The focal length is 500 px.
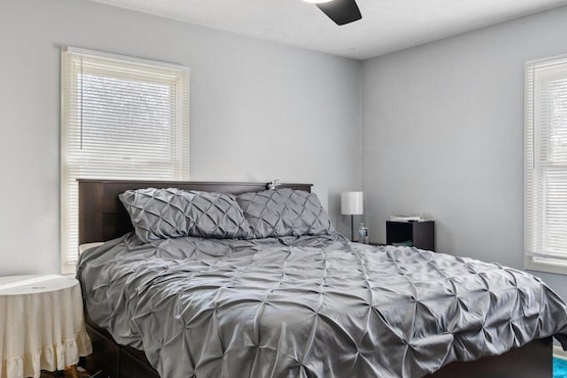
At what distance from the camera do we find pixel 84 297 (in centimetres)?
294

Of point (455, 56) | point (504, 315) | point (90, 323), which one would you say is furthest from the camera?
point (455, 56)

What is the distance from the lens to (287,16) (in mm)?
3840

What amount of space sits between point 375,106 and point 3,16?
329 cm

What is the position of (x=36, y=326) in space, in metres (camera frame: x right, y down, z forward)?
(-1.29, 0.72, 2.55)

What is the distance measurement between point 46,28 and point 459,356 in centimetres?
315

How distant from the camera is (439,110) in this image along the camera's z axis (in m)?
4.42

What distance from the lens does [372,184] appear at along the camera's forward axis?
5046mm

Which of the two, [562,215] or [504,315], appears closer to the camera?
[504,315]

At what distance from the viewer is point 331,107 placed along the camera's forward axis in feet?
16.2

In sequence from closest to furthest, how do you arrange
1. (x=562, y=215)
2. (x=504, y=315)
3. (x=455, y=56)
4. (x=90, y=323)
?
(x=504, y=315)
(x=90, y=323)
(x=562, y=215)
(x=455, y=56)

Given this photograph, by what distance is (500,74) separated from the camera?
3968mm

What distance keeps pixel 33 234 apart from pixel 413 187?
10.5ft

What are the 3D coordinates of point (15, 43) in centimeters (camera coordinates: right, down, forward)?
(-172, -94, 319)

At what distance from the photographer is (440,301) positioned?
6.66 ft

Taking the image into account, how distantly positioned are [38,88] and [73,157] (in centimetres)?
50

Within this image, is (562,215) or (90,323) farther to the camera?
(562,215)

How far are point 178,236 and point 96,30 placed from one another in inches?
63.6

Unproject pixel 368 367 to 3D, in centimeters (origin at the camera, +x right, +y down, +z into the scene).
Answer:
(28, 60, 167)

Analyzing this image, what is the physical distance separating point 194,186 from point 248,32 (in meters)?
1.42

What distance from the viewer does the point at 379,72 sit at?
16.3 feet

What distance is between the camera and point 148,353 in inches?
80.6

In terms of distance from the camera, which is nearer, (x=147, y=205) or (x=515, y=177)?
(x=147, y=205)
